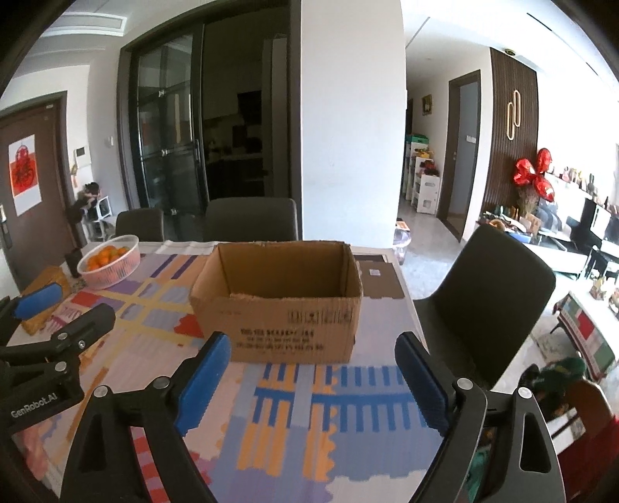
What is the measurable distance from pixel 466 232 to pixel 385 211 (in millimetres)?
1559

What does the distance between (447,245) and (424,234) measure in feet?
1.128

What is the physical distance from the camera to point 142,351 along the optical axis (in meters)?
0.363

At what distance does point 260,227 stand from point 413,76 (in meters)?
4.125

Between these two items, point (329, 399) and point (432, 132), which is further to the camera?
point (432, 132)

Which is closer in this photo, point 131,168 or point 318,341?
point 318,341

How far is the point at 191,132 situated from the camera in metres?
1.343

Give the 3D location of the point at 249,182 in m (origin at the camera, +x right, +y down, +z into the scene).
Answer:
(-0.892, -1.182, 3.112)

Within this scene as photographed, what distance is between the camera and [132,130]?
4.316ft

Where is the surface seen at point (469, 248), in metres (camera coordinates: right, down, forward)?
(0.519, -0.058, 0.670)

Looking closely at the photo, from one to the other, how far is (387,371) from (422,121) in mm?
4489

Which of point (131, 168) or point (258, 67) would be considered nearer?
point (258, 67)

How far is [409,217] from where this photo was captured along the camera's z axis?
3.176 metres

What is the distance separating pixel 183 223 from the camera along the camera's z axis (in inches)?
70.14

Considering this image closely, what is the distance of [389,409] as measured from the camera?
0.963ft

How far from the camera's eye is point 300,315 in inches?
11.80

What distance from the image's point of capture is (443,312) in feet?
2.486
